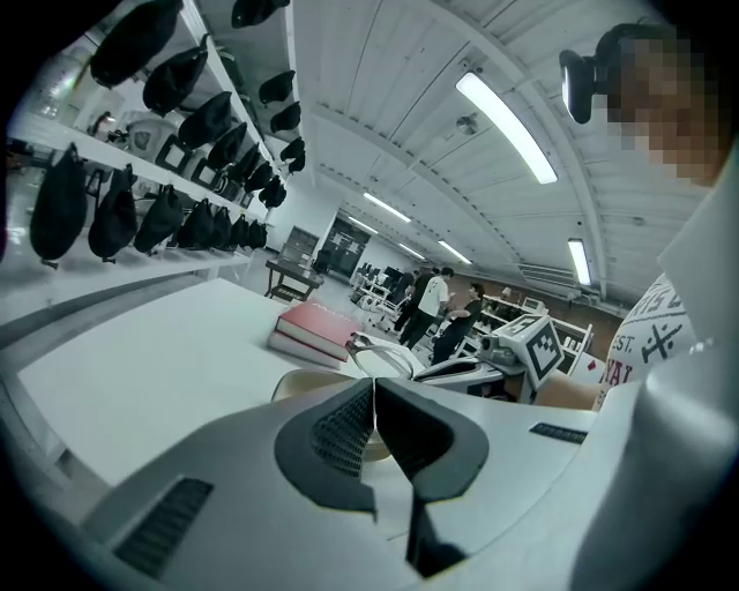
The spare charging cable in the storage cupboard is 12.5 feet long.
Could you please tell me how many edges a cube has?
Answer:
A cube has 12 edges.
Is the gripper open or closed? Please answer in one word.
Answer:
Closed
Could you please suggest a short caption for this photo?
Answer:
Gripper at work in a busy workshop
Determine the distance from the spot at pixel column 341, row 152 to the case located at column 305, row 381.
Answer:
12.8 feet
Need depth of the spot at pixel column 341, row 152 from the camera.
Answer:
9.3 feet
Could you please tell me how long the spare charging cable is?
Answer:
The spare charging cable is 12.5 feet long.
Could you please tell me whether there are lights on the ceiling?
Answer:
Yes, there are several long lights on the ceiling.
